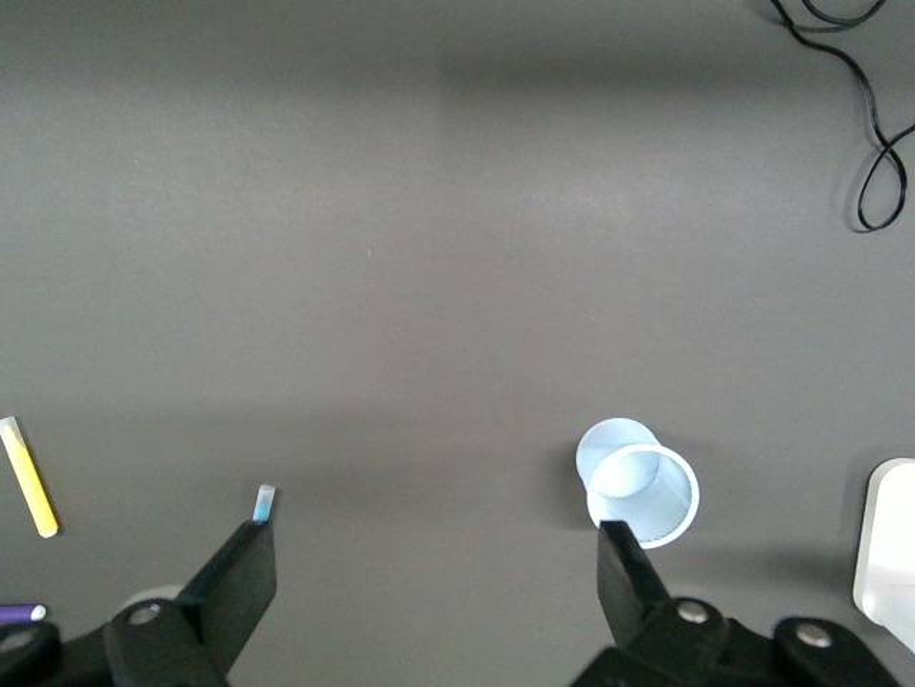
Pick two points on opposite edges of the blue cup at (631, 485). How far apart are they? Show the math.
Physical size: about 12.1 cm
Edges: (579, 443), (685, 530)
Apparent size = sqrt((685 - 579)^2 + (530 - 443)^2) = 137 px
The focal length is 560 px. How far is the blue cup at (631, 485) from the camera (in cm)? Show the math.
Depth = focal length * physical size / apparent size = 560 * 12.1 / 137 = 49.5 cm
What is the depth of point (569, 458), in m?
0.546
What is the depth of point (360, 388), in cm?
54.5
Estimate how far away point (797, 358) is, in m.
0.521
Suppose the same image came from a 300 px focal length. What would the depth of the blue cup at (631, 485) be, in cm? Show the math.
Depth = focal length * physical size / apparent size = 300 * 12.1 / 137 = 26.5 cm
